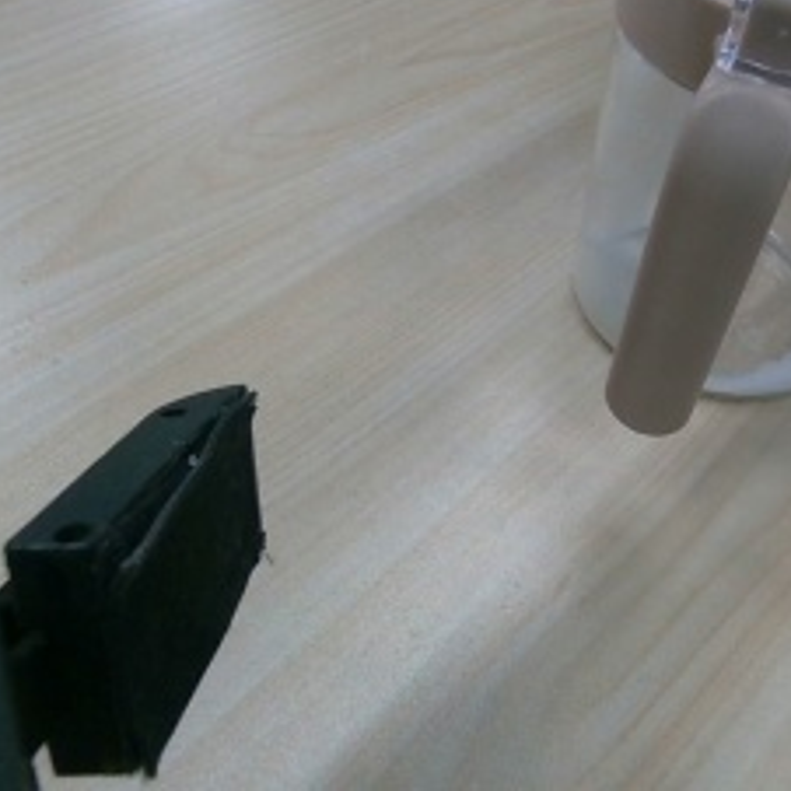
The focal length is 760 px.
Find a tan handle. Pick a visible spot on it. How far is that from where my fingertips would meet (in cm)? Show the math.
Where the fingertips would meet: at (548, 421), depth ≈ 11.4 cm
Tan handle: at (747, 124), depth ≈ 11.0 cm
Forward = object depth − fingertip depth = 11.0 − 11.4 = -0.4 cm
Right of the fingertips ≈ 2.9 cm
Down from the fingertips ≈ -4.4 cm
Distance = √(forward² + right² + down²) = √((-0.4)² + 2.9² + (-4.4)²) = 5.3 cm
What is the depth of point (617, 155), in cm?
16.6
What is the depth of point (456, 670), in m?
0.142
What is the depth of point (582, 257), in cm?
19.6
